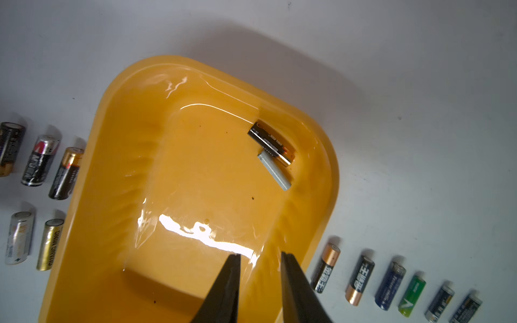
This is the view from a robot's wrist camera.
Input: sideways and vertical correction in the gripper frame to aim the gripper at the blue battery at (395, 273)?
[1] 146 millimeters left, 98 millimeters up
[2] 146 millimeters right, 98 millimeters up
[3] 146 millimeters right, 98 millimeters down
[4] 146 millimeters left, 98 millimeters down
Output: 3
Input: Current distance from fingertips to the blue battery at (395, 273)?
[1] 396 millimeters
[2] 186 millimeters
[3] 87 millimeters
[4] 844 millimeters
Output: 2
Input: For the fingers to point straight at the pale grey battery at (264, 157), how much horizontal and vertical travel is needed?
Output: 5 millimeters right, 14 millimeters up
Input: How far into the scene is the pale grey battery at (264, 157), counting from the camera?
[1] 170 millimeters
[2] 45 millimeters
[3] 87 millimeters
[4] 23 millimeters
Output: 1
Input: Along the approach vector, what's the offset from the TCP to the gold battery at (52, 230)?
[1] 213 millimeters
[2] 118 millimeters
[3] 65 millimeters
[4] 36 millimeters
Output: 3
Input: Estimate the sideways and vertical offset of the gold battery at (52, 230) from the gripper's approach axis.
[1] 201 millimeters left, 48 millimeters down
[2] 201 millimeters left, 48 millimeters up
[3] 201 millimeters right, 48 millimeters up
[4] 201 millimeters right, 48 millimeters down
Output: 1
